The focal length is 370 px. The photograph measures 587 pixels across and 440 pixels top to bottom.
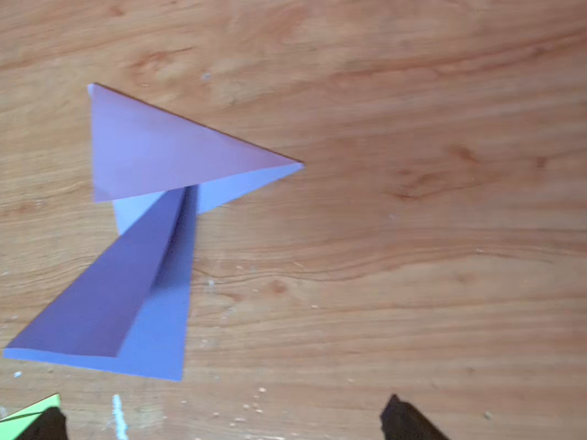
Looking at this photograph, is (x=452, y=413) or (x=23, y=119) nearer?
(x=452, y=413)

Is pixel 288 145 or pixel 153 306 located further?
pixel 288 145

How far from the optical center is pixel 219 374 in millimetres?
234

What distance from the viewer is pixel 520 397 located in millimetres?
219

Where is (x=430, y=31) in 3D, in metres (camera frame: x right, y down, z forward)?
(0.092, -0.123, 0.279)

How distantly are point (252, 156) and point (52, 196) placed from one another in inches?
6.79

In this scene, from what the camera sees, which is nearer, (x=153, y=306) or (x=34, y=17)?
(x=153, y=306)

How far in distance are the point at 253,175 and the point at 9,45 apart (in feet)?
0.978

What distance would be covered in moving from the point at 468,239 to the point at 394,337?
0.070 meters

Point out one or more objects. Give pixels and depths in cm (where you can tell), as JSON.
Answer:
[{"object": "light purple paper", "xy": [144, 150], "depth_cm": 25.7}, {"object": "dark purple paper", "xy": [109, 304]}]

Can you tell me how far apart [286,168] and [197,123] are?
8.2cm

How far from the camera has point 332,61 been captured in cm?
28.1

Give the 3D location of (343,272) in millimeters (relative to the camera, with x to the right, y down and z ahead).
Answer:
(29, 31, 243)

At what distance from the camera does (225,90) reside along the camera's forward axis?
0.939 feet

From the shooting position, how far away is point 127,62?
30.5cm

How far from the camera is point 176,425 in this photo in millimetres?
229

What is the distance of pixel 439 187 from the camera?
0.251 meters

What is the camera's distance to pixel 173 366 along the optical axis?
0.237 m
